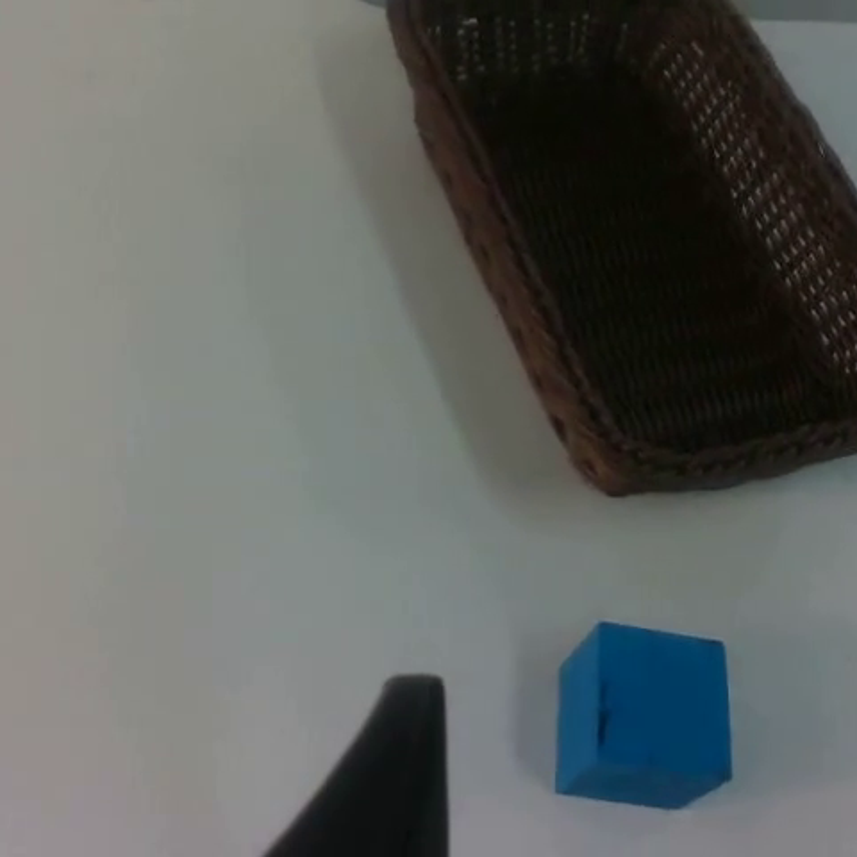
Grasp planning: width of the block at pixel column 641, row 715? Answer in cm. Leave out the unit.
6.4

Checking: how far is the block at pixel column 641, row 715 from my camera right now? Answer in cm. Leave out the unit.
37.8

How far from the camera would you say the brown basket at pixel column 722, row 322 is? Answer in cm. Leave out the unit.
54.0

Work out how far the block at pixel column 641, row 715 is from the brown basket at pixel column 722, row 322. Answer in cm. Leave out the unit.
23.3

